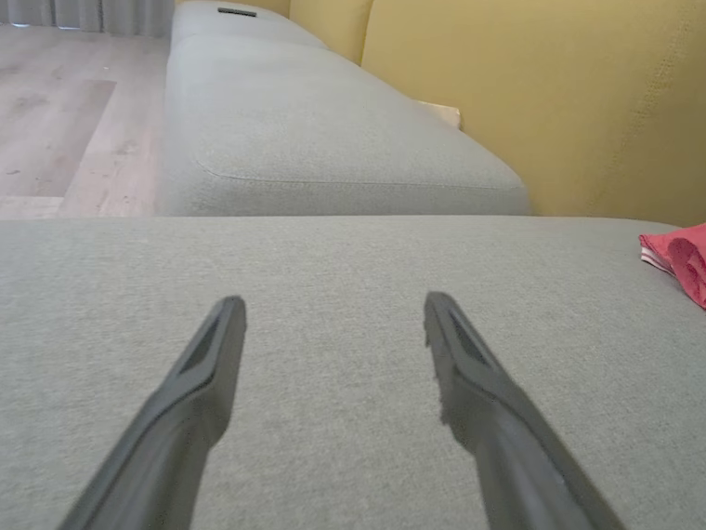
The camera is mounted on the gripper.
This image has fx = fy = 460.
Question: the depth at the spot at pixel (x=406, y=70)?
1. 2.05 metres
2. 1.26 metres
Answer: 2.

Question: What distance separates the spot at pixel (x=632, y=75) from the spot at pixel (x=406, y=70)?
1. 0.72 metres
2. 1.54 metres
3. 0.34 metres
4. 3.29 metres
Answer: 1.

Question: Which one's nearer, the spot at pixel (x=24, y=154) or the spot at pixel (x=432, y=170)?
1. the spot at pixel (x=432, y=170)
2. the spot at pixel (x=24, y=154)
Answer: 1.

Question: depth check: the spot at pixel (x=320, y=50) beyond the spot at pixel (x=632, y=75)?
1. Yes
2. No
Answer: 1.

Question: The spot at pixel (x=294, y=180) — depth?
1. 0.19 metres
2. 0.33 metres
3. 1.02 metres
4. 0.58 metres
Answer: 4.

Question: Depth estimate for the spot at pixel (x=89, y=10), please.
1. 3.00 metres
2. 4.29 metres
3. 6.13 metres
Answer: 1.

